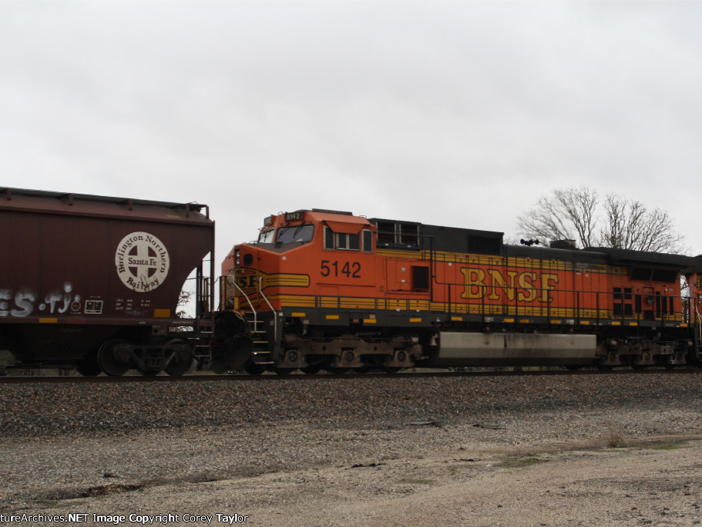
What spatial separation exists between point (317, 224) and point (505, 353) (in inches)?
260

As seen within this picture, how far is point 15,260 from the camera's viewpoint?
13091 mm

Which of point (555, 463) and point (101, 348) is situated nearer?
point (555, 463)

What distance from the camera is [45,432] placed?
989 cm

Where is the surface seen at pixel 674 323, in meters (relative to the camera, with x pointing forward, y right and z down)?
(23.06, 10.39, 1.93)

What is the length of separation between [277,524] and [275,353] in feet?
33.5

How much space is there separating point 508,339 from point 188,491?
14099 mm

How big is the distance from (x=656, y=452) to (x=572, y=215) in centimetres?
4775

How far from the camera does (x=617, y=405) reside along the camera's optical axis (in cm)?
1377

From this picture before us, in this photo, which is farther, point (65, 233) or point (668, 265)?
point (668, 265)

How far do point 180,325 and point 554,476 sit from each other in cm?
908

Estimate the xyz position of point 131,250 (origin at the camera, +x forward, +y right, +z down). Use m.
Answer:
(14.09, -4.24, -0.25)

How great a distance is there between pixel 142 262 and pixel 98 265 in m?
0.84

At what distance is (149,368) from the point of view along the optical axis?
47.3 ft

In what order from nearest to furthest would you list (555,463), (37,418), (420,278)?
(555,463) → (37,418) → (420,278)

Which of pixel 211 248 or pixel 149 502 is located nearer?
pixel 149 502

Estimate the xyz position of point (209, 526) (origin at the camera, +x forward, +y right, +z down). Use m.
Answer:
(5.69, -1.11, 2.06)

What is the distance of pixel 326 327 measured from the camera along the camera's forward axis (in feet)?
56.8

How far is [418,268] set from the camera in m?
18.5

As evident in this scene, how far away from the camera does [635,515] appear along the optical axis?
5716mm

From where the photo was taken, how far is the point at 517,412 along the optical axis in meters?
12.7

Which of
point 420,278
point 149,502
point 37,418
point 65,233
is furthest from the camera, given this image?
point 420,278

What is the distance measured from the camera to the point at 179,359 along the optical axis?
1479cm
